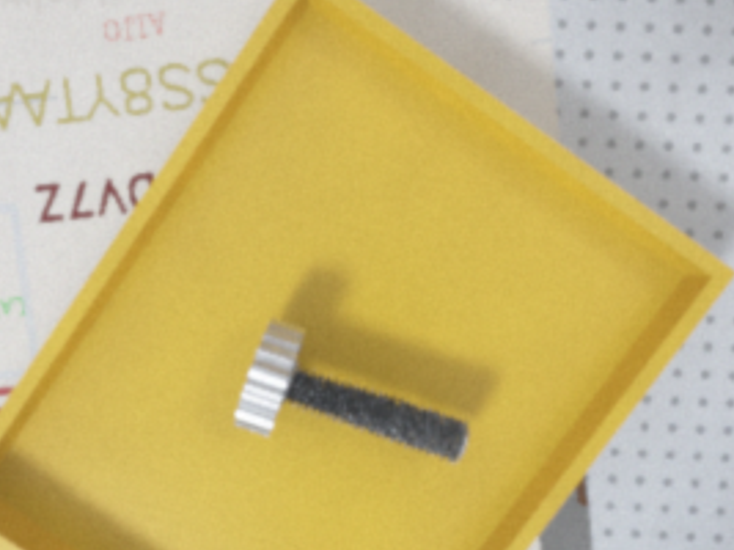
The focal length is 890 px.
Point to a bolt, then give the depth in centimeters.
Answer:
[339, 400], 29.3 centimeters

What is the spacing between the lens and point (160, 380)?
1.036 ft

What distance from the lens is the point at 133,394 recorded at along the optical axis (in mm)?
316

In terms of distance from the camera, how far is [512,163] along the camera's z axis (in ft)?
1.041

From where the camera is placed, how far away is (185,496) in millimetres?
317

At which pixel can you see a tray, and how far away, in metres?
(388, 295), 0.317 metres
